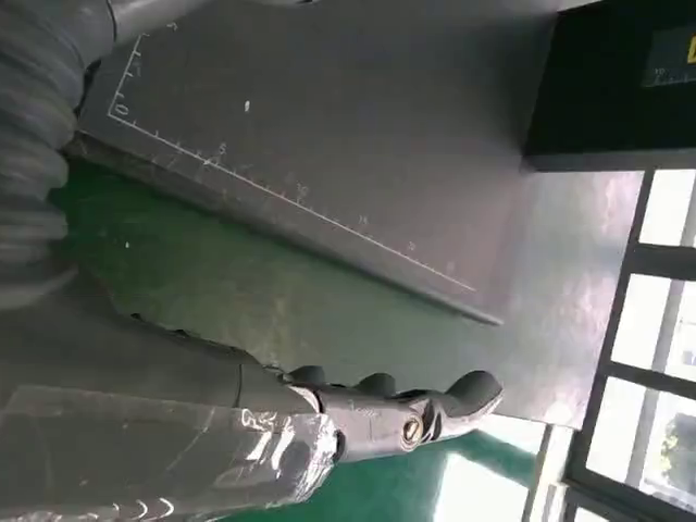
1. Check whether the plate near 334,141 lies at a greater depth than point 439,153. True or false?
false
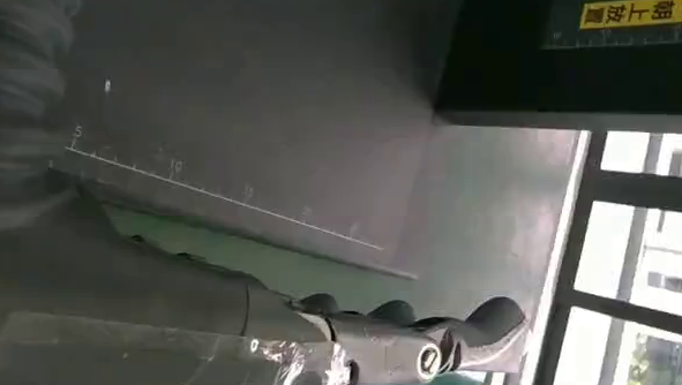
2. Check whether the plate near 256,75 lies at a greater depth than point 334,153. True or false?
false
